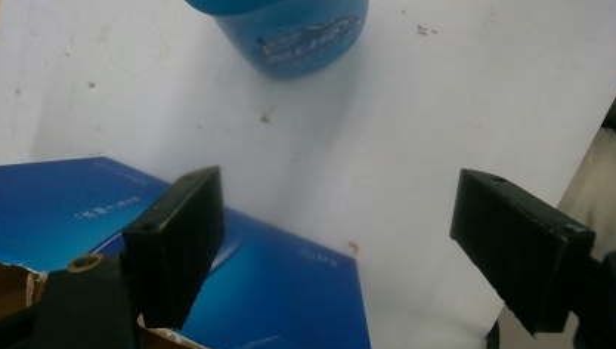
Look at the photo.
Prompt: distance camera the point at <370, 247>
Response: 0.281 m

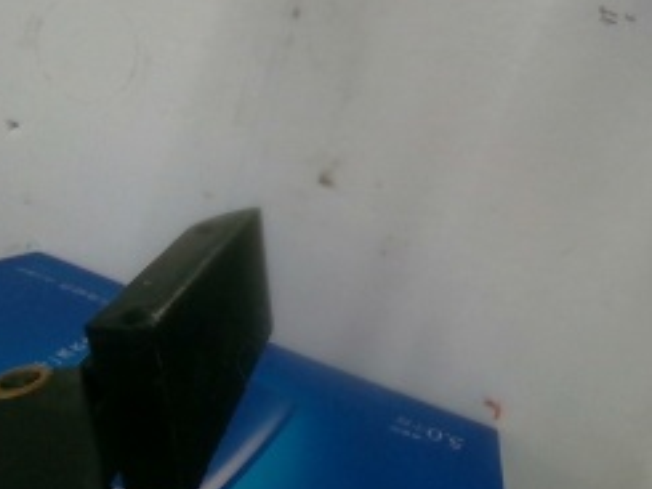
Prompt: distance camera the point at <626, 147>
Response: 0.237 m

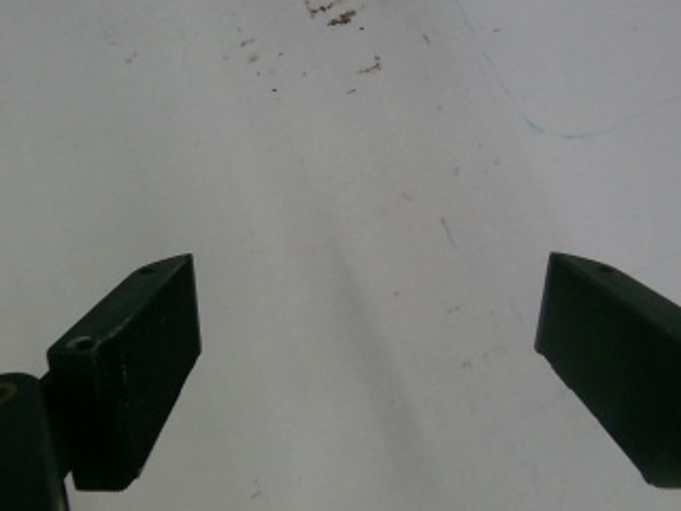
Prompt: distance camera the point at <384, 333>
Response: 0.228 m

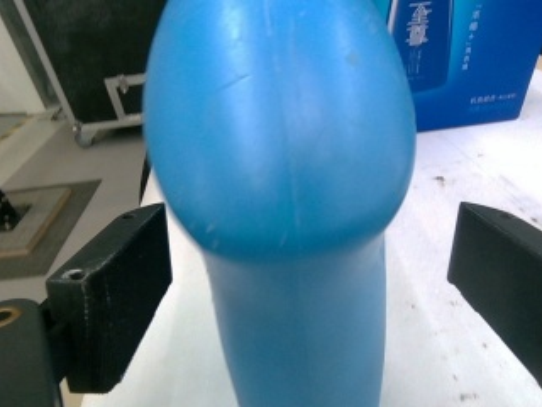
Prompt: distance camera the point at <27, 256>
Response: 1.344 m

